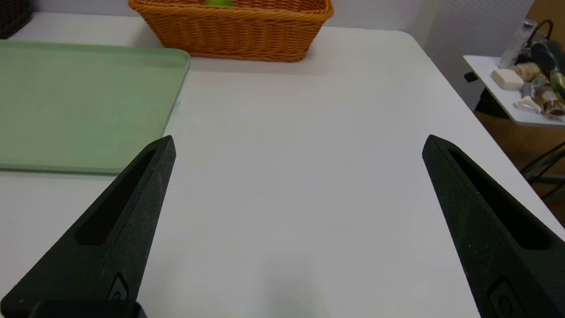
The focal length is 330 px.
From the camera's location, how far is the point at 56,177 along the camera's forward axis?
0.31 metres

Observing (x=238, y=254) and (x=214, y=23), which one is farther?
(x=214, y=23)

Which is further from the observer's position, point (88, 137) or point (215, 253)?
point (88, 137)

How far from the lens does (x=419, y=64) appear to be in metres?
0.55

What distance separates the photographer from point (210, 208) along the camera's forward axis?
0.968ft

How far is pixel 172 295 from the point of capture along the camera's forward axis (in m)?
0.23

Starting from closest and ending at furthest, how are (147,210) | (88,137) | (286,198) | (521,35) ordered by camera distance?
(147,210) < (286,198) < (88,137) < (521,35)

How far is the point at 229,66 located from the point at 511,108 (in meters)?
0.84

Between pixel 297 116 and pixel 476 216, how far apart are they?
1.094 feet

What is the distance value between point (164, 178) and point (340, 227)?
214 millimetres

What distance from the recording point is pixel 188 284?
0.24 m

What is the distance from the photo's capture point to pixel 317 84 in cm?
47.4

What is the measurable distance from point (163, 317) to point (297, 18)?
0.39 meters

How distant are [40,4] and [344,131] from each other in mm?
613

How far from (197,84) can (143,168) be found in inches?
14.69

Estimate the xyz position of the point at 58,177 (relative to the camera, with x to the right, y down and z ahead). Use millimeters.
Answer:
(-218, 18, 306)

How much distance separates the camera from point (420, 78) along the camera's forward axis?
20.22 inches

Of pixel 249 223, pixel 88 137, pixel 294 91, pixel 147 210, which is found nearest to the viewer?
pixel 147 210

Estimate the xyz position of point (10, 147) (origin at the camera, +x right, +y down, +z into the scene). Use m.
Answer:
(-0.283, -0.012, 0.326)

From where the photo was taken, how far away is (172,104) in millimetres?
403

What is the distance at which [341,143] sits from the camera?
0.38 meters

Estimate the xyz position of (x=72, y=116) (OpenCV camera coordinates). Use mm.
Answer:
(-246, -50, 371)

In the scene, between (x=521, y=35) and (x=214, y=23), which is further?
(x=521, y=35)
